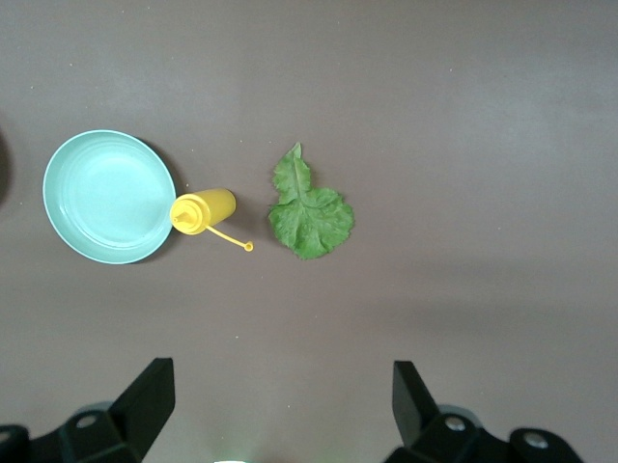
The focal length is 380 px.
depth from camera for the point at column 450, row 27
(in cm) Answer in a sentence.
The distance from the camera to the point at column 450, row 27 is 51.5 cm.
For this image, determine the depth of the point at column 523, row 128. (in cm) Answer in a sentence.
Along the camera's viewing axis, the point at column 523, row 128 is 53.8 cm out.
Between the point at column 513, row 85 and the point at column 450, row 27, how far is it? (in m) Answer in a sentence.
The direct distance between the point at column 450, row 27 and the point at column 513, row 85 works out to 0.121 m.
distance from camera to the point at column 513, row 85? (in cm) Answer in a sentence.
In camera coordinates, the point at column 513, row 85 has a depth of 52.8 cm.
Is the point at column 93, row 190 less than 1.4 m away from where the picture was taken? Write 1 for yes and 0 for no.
1
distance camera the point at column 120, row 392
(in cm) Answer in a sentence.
The point at column 120, row 392 is at a depth of 63.7 cm.
